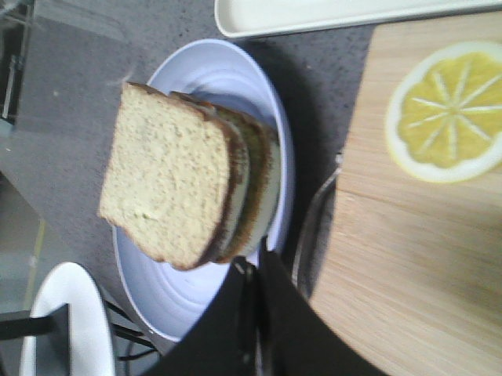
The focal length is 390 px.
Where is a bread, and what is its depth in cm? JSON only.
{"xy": [175, 186], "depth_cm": 25.5}
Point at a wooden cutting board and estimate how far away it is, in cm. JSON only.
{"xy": [409, 290], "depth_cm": 17.5}
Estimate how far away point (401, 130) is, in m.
0.180
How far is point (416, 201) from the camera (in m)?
0.176
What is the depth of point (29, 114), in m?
0.775
